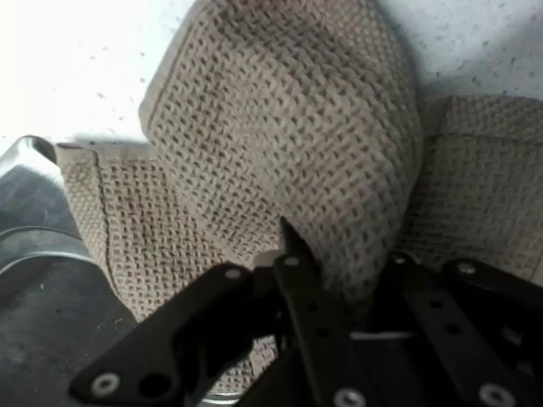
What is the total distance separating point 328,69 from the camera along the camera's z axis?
5.27 inches

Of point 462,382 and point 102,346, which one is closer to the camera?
point 462,382

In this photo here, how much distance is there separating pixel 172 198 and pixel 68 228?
0.234 ft

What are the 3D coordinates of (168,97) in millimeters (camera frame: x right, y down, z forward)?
(-40, -41, 158)

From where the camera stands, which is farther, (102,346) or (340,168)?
(102,346)

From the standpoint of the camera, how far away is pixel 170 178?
17.7 cm

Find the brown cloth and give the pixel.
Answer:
(276,142)

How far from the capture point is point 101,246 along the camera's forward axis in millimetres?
191

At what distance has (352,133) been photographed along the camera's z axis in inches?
5.19

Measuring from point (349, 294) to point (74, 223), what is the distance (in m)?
0.154

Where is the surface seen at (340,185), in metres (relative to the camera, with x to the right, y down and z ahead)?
(0.022, -0.006, 0.134)

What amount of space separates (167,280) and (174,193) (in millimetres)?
43

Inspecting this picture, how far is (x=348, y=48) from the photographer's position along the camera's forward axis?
0.457 feet

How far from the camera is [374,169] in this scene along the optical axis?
13.0 cm

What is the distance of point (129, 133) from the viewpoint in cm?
18.3

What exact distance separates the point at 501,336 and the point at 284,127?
0.087 meters

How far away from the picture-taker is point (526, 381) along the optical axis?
0.082 m

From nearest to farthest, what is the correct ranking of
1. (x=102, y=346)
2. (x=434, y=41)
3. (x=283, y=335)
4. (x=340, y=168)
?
(x=283, y=335) → (x=340, y=168) → (x=434, y=41) → (x=102, y=346)
